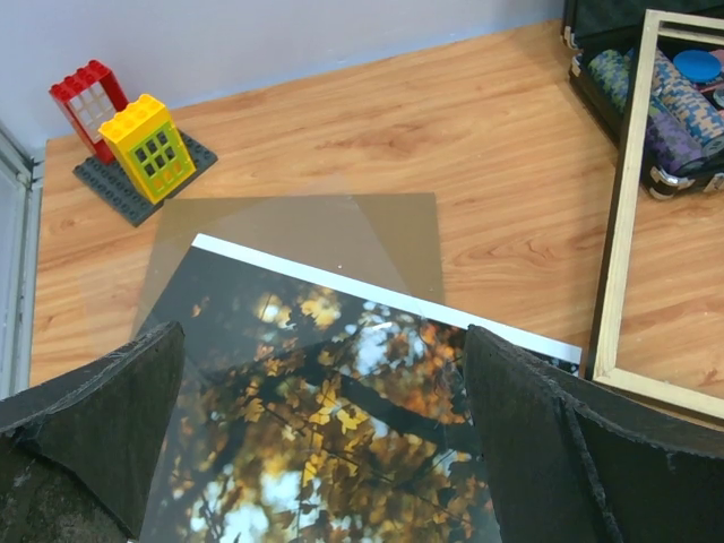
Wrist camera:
Query: Is the distance from the camera to the spot at pixel 109,372 greater than the distance to the spot at pixel 493,231? Reply YES or NO.
Result: NO
Query: Give me the range from the camera to the spot at pixel 260,28. In cm, please.
Result: 58.1 cm
Query: How far off is the spot at pixel 75,330 from whoever took this picture? In cm, please.
Result: 46.7 cm
Query: The spot at pixel 283,163 — depth? In cm, please.
Result: 57.3 cm
